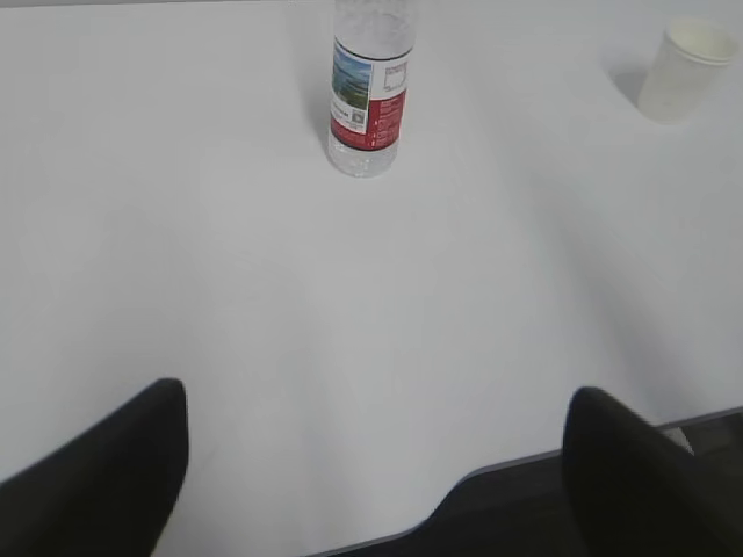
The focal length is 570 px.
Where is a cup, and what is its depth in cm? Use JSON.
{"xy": [686, 71], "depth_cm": 56.1}
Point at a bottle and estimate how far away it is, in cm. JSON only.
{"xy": [369, 99], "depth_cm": 45.2}
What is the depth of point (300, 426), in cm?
36.0
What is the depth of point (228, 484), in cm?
33.6
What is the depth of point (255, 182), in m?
0.49
